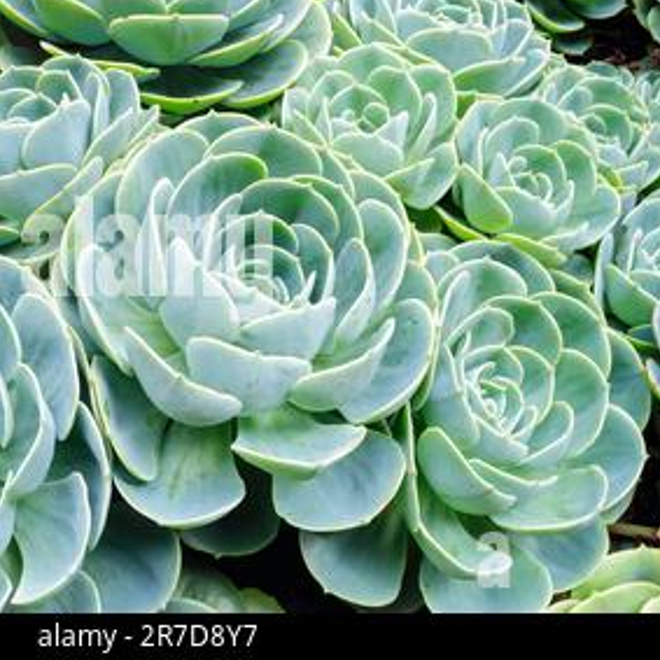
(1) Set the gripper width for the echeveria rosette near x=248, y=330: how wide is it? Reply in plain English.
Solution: roughly 5.9 in
